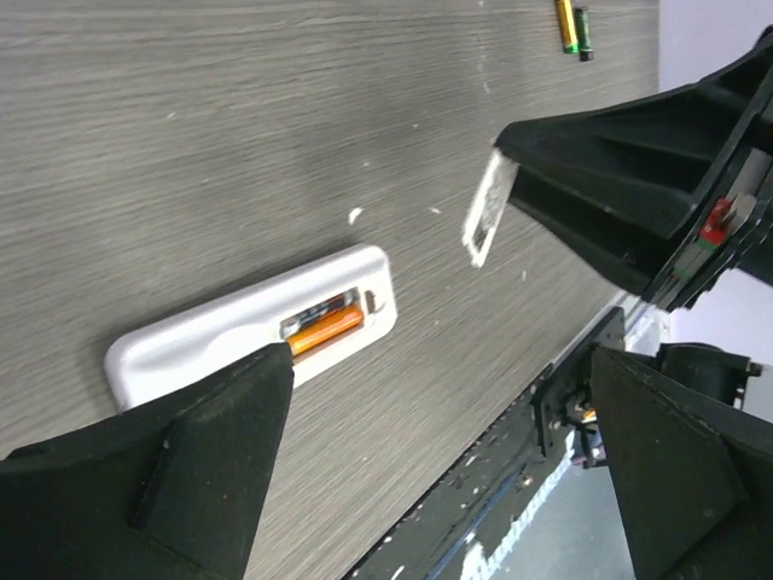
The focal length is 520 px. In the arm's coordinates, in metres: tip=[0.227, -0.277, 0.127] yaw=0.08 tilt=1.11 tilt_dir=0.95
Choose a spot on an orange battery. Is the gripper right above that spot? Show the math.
Orange battery: pixel (344, 319)
Where the gripper would land: (250, 320)
Gap right in the picture ≈ 0.049 m
Gap up in the picture ≈ -0.006 m
Picture right, in the arm's axes = (cos(yaw), sin(yaw)) = (cos(0.08), sin(0.08)) = (0.997, 0.080)
Picture up, in the arm's axes = (-sin(yaw), cos(yaw)) = (-0.080, 0.997)
Move = gap right * picture right + gap up * picture up = 0.049 * (0.997, 0.080) + (-0.006) * (-0.080, 0.997) = (0.049, -0.002) m
Target = tip + move = (0.227, -0.277) + (0.049, -0.002) = (0.276, -0.279) m
Length of the move = sqrt(0.049^2 + (-0.002)^2) = 0.049 m
Lined up (within 0.02 m)? 0.049 >= 0.02, so no
